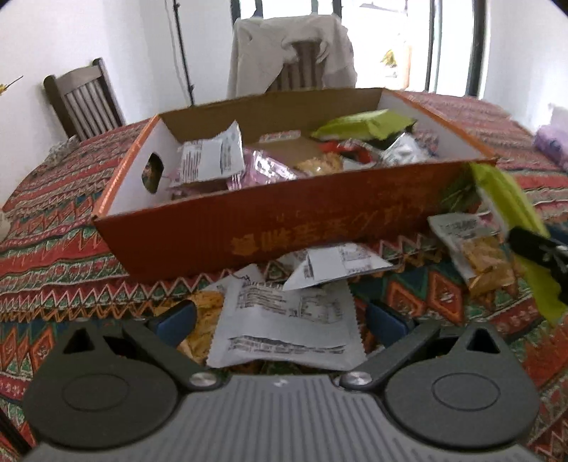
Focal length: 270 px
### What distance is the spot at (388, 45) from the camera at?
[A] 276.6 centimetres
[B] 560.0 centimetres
A

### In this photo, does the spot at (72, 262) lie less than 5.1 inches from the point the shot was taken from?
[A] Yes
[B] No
B

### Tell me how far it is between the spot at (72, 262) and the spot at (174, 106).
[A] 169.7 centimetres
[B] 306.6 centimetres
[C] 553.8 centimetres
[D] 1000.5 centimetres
A

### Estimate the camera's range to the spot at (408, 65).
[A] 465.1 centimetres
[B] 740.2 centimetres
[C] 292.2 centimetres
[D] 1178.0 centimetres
C

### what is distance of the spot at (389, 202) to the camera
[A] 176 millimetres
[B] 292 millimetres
A

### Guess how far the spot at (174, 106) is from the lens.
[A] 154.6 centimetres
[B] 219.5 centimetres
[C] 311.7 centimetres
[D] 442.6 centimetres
A

